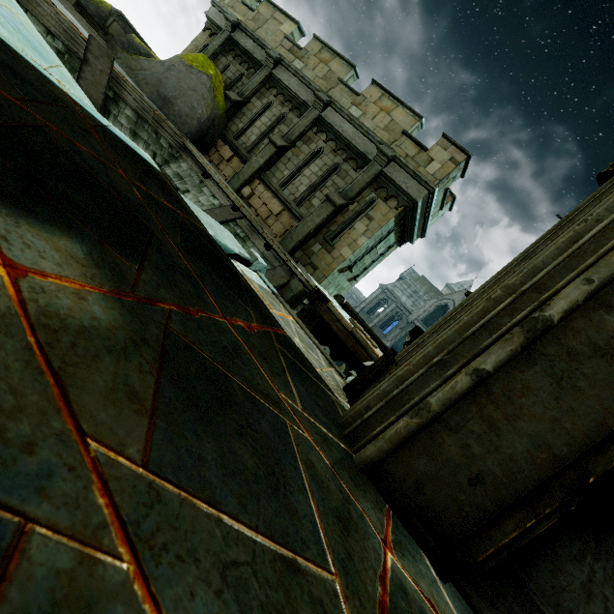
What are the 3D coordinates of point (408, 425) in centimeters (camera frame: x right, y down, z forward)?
(47, 55, 142)

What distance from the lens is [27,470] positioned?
42 centimetres

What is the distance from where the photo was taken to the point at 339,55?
39.5ft

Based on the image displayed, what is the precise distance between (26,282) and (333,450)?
1212mm

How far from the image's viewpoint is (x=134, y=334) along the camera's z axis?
0.82 metres

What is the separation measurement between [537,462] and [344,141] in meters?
12.3

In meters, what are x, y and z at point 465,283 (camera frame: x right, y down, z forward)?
(36.07, -5.29, 70.52)

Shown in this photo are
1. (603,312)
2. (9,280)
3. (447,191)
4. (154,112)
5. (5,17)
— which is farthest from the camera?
(447,191)

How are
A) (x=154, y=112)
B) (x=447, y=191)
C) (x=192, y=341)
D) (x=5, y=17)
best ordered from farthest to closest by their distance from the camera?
(x=447, y=191)
(x=154, y=112)
(x=5, y=17)
(x=192, y=341)

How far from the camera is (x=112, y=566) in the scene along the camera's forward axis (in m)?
0.42

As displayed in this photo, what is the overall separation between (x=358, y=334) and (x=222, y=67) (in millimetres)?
13681

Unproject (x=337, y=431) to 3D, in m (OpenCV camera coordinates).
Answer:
(0.16, 0.64, 1.60)

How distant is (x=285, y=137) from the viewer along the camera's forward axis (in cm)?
1209

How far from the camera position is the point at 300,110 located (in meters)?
12.3

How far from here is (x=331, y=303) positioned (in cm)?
905

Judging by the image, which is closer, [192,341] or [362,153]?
[192,341]

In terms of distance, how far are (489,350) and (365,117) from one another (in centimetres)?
1233

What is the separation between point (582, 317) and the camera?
1.33 metres

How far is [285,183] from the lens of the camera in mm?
12232

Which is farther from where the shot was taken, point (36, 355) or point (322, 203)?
point (322, 203)

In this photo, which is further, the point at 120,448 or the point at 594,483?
the point at 594,483

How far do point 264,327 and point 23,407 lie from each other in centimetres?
142

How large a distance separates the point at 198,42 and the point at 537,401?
19513mm
